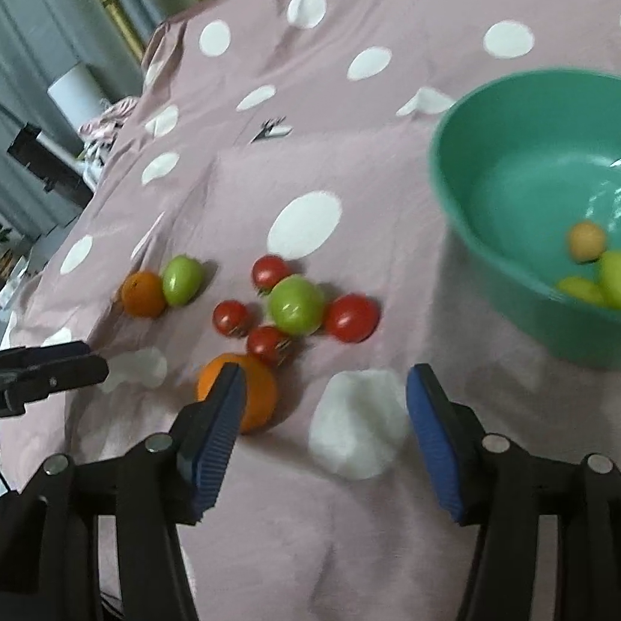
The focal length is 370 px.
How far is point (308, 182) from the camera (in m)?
0.335
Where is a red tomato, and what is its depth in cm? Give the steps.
Pixel: (352, 318)
Opposite edges: (326, 313), (378, 323)
Apparent size = √((378 − 326)² + (323 − 313)²) = 53 px
Real size ≈ 3.1 cm
Distance from the camera = focal length × real size ÷ apparent size = 370 × 3.1 ÷ 53 = 21.6 cm
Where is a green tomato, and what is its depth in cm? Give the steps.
Pixel: (295, 302)
Opposite edges: (273, 289), (320, 325)
Apparent size = √((320 − 273)² + (325 − 289)²) = 59 px
Real size ≈ 3.5 cm
Distance from the camera = focal length × real size ÷ apparent size = 370 × 3.5 ÷ 59 = 21.9 cm
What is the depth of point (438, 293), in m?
0.186
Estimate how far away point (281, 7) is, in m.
0.492
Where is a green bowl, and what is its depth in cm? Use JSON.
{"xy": [539, 153], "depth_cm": 23.8}
